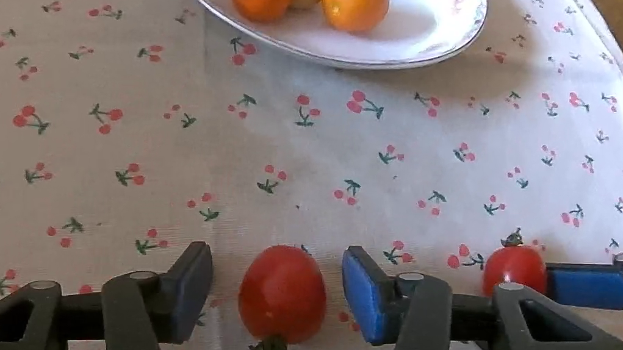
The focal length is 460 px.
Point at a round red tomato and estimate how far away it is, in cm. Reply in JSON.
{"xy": [283, 292], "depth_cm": 13.6}
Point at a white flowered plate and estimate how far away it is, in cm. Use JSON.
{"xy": [435, 14], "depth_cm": 25.7}
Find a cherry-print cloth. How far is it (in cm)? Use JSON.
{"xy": [25, 105], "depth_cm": 19.2}
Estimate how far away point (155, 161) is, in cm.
19.1
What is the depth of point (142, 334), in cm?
7.7
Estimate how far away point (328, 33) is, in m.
0.238
